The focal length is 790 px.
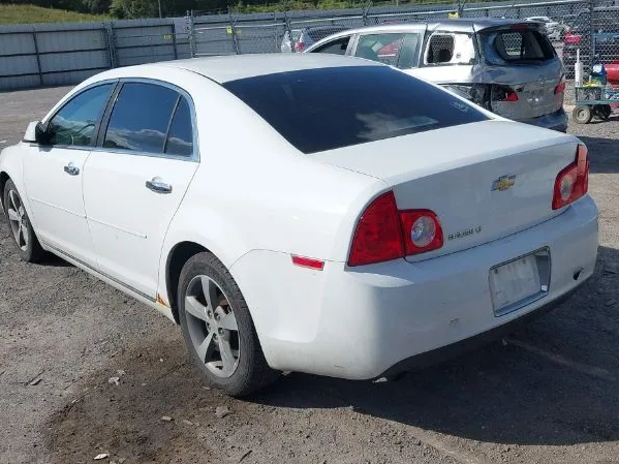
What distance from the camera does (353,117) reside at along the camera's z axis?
3983mm

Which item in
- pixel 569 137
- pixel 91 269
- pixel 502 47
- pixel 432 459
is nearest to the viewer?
pixel 432 459

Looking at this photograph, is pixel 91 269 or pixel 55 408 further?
pixel 91 269

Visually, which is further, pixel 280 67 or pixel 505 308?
pixel 280 67

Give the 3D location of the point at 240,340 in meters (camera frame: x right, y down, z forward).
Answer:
(-0.32, 0.50, 3.63)

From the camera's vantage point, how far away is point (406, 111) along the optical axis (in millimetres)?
4148

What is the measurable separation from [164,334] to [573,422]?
2428 mm

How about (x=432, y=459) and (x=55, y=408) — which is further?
(x=55, y=408)

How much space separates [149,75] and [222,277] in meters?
1.47

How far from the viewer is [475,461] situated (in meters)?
3.22

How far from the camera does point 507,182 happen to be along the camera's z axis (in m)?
3.50

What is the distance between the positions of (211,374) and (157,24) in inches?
1110

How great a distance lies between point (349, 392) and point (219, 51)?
2587 centimetres

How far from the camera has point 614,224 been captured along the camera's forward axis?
644 cm

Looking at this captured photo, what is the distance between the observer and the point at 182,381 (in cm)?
412

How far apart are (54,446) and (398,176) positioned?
1971mm

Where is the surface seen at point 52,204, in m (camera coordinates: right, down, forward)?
(-1.72, -0.19, 5.28)

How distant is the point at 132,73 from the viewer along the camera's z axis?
4.66 metres

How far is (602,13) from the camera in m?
15.9

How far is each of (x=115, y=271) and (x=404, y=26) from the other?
563 centimetres

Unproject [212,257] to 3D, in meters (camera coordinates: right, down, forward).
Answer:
(-0.46, 0.12, 3.72)

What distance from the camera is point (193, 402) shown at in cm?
389

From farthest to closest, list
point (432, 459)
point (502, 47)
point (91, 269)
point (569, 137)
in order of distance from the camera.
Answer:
point (502, 47), point (91, 269), point (569, 137), point (432, 459)
